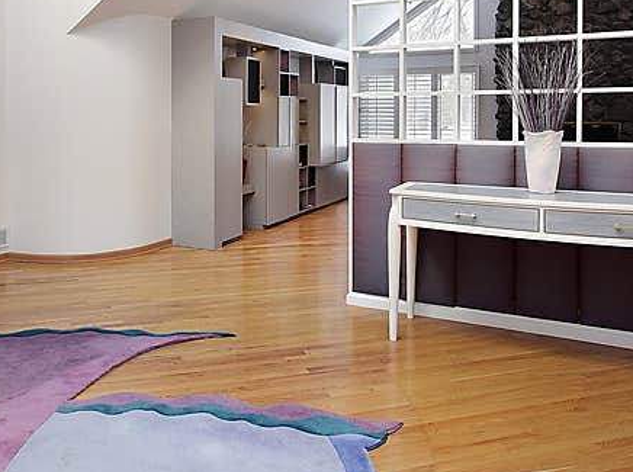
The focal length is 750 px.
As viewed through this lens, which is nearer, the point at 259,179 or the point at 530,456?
the point at 530,456

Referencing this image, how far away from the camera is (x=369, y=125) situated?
10953 mm

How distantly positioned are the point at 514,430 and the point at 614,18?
6.86m

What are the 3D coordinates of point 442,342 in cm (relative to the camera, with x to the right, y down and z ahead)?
(61, 53, 396)

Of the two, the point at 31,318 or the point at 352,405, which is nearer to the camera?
the point at 352,405

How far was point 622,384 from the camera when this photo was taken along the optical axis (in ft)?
11.3

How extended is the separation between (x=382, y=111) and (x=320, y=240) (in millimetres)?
4091

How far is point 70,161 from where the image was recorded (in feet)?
18.9

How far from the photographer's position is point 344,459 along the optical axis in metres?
2.55

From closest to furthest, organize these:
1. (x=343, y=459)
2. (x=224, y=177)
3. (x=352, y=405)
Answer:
(x=343, y=459) → (x=352, y=405) → (x=224, y=177)

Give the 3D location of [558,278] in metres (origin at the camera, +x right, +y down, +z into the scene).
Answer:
(1.21, 0.20, 4.06)

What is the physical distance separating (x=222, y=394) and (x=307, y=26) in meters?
6.20

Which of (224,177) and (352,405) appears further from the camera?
(224,177)

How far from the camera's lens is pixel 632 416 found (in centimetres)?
309

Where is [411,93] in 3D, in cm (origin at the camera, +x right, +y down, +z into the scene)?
(51, -79, 419)

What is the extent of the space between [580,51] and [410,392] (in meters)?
1.91

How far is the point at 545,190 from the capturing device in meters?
3.72

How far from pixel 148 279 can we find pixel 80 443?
9.12 feet

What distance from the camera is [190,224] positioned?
6604mm

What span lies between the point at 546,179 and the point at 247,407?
1807mm

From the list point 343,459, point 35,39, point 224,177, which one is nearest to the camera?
point 343,459

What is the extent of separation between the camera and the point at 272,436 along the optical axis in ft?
8.83

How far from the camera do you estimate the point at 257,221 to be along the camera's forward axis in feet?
25.5
